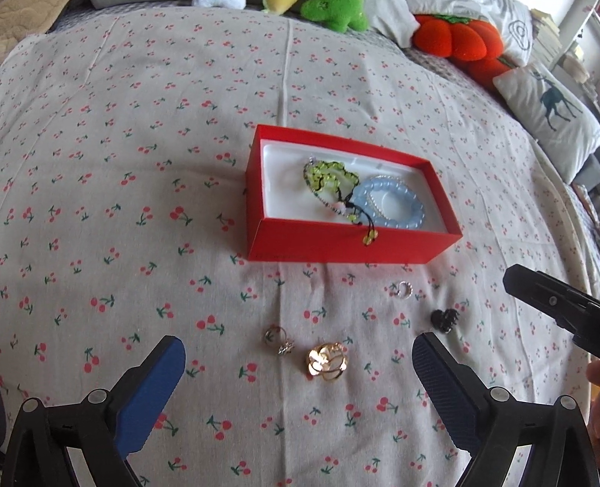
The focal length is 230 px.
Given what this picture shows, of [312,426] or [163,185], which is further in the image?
[163,185]

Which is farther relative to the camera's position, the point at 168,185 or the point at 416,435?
the point at 168,185

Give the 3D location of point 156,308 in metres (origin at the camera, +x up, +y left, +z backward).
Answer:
(-0.044, 0.098, -0.169)

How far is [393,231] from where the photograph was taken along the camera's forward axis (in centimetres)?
19.5

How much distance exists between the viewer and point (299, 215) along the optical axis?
199 mm

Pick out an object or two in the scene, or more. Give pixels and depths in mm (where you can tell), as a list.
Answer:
- gold flower brooch [326, 361]: 186 mm
- black clip [444, 320]: 223 mm
- blue bead bracelet [395, 204]
- green bead bracelet [330, 180]
- silver ring [403, 289]
- red box [338, 246]: 205 mm

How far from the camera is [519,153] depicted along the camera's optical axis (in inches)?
18.07

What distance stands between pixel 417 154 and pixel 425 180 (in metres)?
0.09

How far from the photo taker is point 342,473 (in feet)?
0.46

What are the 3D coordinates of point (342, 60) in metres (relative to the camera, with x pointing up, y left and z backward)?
(0.296, -0.068, -0.375)

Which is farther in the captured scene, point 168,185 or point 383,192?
point 383,192

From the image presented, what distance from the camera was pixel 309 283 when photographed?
0.22m

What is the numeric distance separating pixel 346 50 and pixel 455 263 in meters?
0.38

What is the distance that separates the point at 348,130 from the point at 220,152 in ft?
0.51

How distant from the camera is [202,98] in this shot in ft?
0.91

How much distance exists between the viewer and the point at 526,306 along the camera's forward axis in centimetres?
27.5

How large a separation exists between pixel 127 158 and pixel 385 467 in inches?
13.38

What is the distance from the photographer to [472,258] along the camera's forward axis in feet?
0.92
